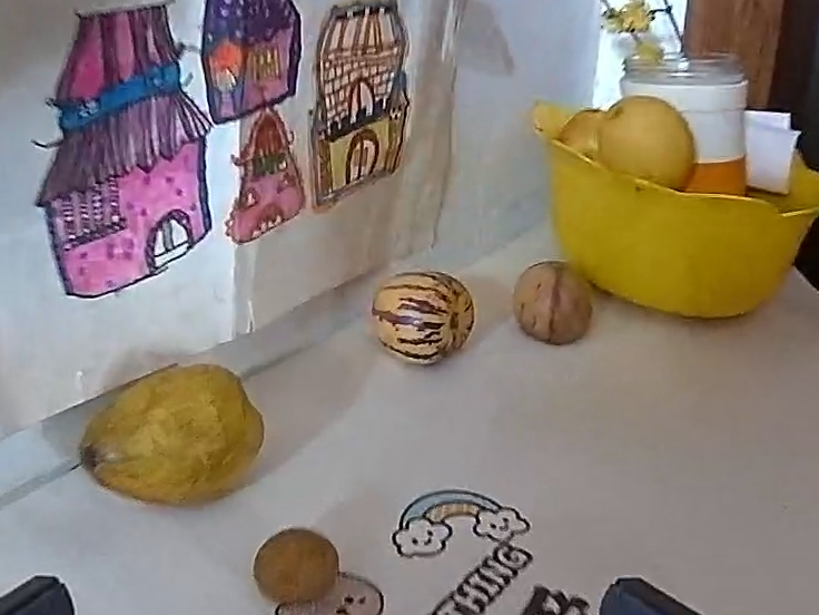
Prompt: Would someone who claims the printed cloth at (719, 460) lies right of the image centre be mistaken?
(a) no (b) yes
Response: a

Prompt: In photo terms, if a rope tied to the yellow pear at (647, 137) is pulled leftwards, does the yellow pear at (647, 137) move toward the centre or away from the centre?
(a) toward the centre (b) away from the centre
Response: a

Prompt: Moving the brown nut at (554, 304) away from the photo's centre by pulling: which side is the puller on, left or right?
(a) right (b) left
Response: a

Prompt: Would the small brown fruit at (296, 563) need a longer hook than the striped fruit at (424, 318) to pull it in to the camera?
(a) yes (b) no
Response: b

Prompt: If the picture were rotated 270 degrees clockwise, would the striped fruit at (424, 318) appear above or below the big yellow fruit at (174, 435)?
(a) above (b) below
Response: a

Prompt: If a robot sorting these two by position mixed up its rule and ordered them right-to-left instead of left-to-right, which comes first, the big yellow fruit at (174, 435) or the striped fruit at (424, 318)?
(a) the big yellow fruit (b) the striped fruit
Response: b

